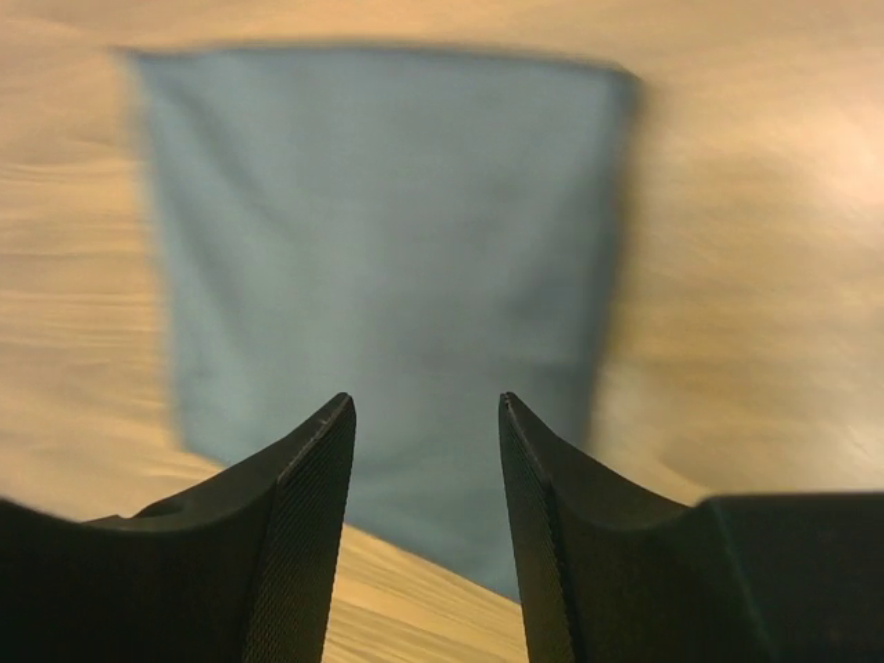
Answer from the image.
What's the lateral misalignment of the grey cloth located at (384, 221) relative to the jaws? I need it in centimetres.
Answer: Something like 1.9 cm left.
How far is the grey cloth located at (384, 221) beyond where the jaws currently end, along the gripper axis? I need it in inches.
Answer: Looks like 4.2 in.
